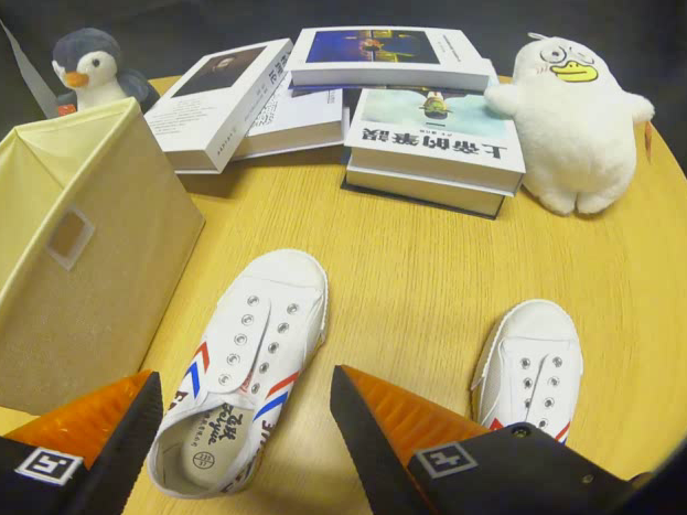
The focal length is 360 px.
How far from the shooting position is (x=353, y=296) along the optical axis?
314 mm

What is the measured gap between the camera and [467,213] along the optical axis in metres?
0.35

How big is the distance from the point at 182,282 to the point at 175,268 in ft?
0.06

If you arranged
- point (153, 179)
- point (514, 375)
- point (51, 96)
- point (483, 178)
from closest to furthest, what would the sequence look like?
point (514, 375), point (153, 179), point (483, 178), point (51, 96)

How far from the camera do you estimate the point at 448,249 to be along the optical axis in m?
0.33

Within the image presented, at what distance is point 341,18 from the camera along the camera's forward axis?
536 millimetres

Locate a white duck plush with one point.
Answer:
(571, 125)

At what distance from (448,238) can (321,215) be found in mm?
130

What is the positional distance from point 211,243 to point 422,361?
0.24 m

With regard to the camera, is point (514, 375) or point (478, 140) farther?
point (478, 140)

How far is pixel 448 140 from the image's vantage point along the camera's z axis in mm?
313

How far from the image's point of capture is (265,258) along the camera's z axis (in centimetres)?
29.3

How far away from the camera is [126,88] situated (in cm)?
38.3

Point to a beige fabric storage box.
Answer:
[47, 258]

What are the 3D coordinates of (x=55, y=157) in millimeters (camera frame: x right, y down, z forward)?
(-292, -119, 274)

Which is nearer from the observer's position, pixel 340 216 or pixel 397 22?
pixel 340 216

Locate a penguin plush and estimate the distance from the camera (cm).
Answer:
(90, 71), 32.2 cm

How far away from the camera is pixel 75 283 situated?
0.621 ft

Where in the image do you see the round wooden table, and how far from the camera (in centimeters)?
[432,286], 31.3 centimeters

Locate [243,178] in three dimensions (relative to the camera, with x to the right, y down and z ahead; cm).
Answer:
(-11.6, -10.8, 40.5)

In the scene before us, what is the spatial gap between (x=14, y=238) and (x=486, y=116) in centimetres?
54.5
